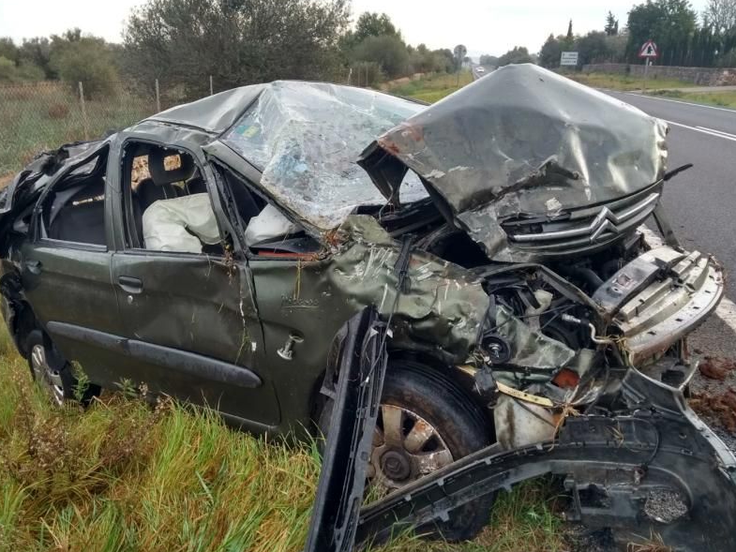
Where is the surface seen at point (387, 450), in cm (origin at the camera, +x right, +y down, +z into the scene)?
(8, 67, 259)

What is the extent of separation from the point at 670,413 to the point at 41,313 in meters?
3.36

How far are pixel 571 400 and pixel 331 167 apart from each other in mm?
1515

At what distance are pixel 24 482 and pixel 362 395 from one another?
63.4 inches

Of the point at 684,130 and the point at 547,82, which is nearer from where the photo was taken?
the point at 547,82

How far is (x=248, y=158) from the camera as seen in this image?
9.81 ft

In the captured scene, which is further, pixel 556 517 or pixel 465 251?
pixel 465 251

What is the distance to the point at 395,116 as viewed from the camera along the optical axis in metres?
3.83

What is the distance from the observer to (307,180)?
9.59ft

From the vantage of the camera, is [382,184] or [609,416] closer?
[609,416]

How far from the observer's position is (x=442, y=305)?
7.87 feet

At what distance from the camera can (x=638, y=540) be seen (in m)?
2.17

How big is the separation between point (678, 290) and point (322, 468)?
1.74m

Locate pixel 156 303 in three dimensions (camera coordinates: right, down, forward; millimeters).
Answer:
(-998, 128, 3127)

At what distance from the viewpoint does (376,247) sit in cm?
256

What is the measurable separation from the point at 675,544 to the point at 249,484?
1566 millimetres

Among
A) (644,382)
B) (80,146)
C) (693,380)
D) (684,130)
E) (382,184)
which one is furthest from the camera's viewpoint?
(684,130)

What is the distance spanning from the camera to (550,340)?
2366 millimetres

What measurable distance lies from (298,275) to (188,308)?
2.26ft

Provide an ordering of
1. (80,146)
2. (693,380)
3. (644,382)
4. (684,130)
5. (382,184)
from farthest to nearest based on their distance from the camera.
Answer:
1. (684,130)
2. (80,146)
3. (693,380)
4. (382,184)
5. (644,382)

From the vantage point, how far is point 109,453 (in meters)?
3.00

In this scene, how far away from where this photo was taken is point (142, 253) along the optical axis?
3.21 metres

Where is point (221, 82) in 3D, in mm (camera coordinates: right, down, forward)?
(-3796, -5037, 17127)
